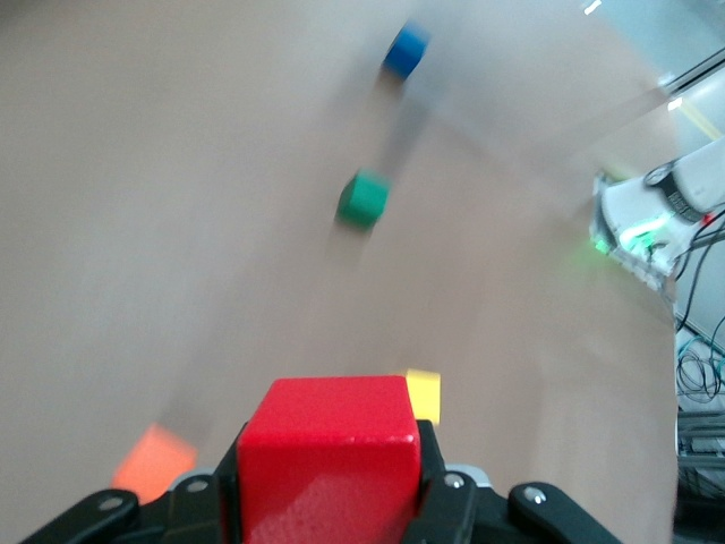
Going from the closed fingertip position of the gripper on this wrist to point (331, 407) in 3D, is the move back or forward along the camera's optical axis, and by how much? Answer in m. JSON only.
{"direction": "back", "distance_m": 0.027}

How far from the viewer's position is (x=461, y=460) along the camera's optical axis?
1.876 ft

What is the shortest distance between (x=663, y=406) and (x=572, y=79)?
732 millimetres

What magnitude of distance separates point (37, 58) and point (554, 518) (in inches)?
24.85

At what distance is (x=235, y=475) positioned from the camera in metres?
0.12

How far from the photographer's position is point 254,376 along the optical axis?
485 millimetres

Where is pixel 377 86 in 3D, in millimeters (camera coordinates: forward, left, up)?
(710, -19, 309)

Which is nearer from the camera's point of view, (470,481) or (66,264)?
(470,481)

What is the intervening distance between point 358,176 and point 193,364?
307 mm

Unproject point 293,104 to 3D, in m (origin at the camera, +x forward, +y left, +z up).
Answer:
(0.623, 0.103, 0.245)

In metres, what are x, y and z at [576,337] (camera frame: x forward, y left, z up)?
(0.749, -0.360, -0.103)

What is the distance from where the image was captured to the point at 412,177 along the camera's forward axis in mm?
685

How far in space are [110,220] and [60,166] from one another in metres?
0.07

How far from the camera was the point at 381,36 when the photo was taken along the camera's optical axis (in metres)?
0.75

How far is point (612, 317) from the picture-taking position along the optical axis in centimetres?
81.1

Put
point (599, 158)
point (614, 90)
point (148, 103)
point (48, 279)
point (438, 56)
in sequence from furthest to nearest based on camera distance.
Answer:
1. point (614, 90)
2. point (599, 158)
3. point (438, 56)
4. point (148, 103)
5. point (48, 279)

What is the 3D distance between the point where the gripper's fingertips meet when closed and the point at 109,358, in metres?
0.36

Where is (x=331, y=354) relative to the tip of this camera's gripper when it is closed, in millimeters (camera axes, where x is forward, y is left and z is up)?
(371, 32, -32)

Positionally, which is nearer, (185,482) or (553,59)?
(185,482)

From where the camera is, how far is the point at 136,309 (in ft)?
1.48

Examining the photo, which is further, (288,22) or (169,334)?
(288,22)

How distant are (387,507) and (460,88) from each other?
0.82 metres

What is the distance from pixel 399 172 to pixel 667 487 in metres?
0.70

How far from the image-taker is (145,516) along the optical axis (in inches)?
4.34

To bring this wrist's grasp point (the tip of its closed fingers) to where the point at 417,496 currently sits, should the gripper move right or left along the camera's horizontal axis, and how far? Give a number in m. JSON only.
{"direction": "right", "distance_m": 0.024}

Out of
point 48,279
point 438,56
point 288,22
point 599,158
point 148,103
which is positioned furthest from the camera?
point 599,158

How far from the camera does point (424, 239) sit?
658mm
